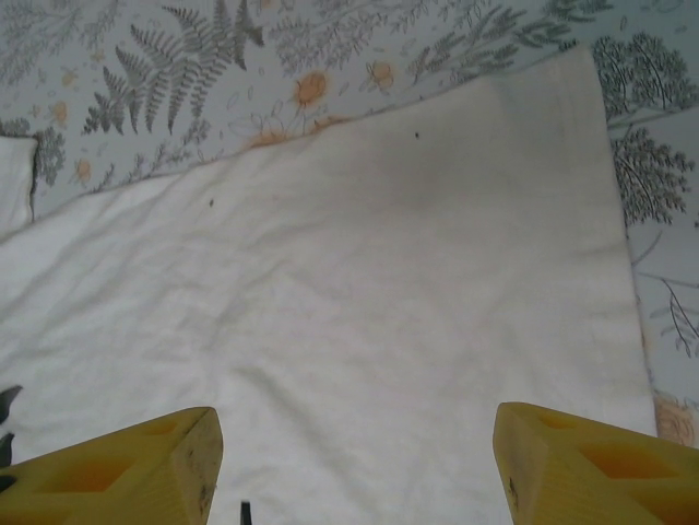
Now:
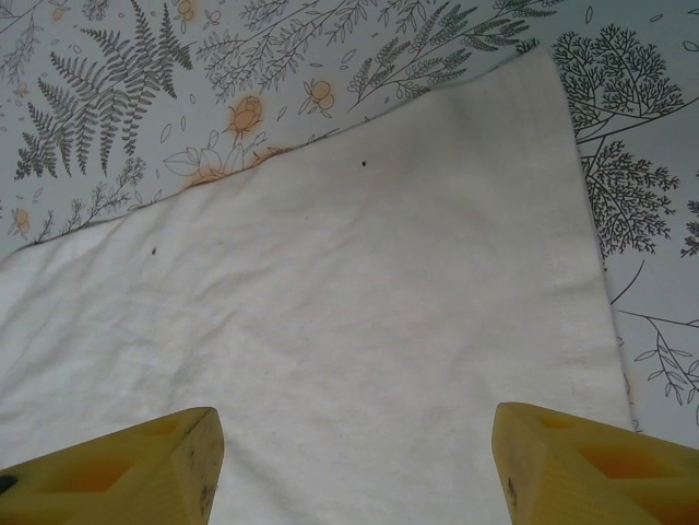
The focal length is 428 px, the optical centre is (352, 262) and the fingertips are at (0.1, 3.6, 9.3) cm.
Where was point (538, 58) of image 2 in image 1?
[578, 56]
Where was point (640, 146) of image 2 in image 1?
[662, 133]
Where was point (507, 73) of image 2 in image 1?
[550, 67]
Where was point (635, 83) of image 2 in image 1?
[660, 82]
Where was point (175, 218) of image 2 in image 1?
[234, 174]
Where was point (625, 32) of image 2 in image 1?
[653, 39]
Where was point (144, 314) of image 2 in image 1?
[196, 259]
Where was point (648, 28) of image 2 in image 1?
[673, 37]
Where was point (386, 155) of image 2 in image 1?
[437, 130]
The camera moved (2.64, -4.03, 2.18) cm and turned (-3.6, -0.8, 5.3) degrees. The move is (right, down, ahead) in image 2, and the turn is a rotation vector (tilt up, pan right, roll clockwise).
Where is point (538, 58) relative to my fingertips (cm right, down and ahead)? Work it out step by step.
Match in image 1: (578, 56)
Lens distortion: small
Corrected for the turn = (578, 56) rotated by (3.6, 0.8, -5.3) degrees = (572, -1)
Disparity in y = -1 - 58 = -59 px
Pixels from centre = -1 - 262 = -263 px
Depth = (focal length * move down - pixels from centre * move ahead) / disparity = (428 * (-4.03) - (-263) * 2.18) / (-59) = (-1724.84 - (-573.34)) / (-59) = -1151.5 / (-59) = 19.5 cm
Right of the camera ≈ 8.6 cm
Down from the camera ≈ -9.4 cm
Offset = (right, down, depth) - fingertips = (8.6, -9.4, 19.5) - (0.1, 3.6, 9.3) = (8.5, -13.0, 10.2) cm
Between the fingers? no
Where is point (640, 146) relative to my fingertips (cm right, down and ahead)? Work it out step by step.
Match in image 1: (662, 133)
Lens distortion: small
Corrected for the turn = (662, 133) rotated by (3.6, 0.8, -5.3) degrees = (664, 72)
Disparity in y = 72 - 146 = -74 px
Pixels from centre = 72 - 262 = -190 px
Depth = (focal length * move down - pixels from centre * move ahead) / disparity = (428 * (-4.03) - (-190) * 2.18) / (-74) = (-1724.84 - (-414.2)) / (-74) = -1310.64 / (-74) = 17.7 cm
Right of the camera ≈ 12.1 cm
Down from the camera ≈ -4.9 cm
Offset = (right, down, depth) - fingertips = (12.1, -4.9, 17.7) - (0.1, 3.6, 9.3) = (12.0, -8.5, 8.4) cm
Between the fingers? no
